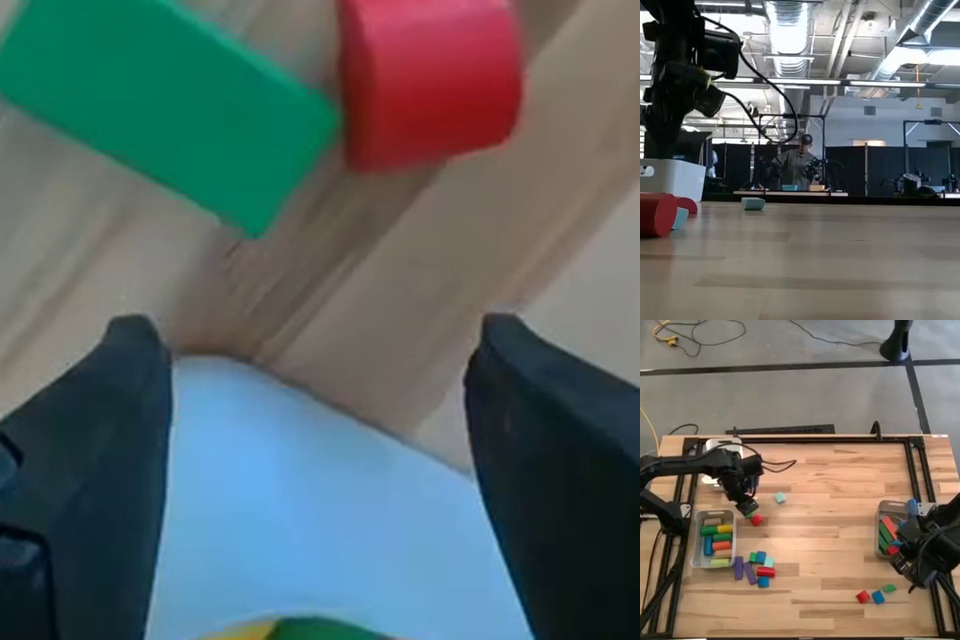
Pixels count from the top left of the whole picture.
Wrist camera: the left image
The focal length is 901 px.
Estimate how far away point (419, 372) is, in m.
0.214
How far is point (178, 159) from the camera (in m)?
0.164
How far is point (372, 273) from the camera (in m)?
0.200
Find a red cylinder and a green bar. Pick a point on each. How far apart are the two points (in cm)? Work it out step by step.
Red cylinder: pixel (428, 62), depth ≈ 16.1 cm
Green bar: pixel (162, 84), depth ≈ 15.8 cm
Offset in the image plane ≈ 4.8 cm
Depth offset = 16.1 − 15.8 = 0.3 cm
Straight-line distance = √(offset in the image plane² + depth offset²) = √(4.8² + 0.3²) = 4.8 cm
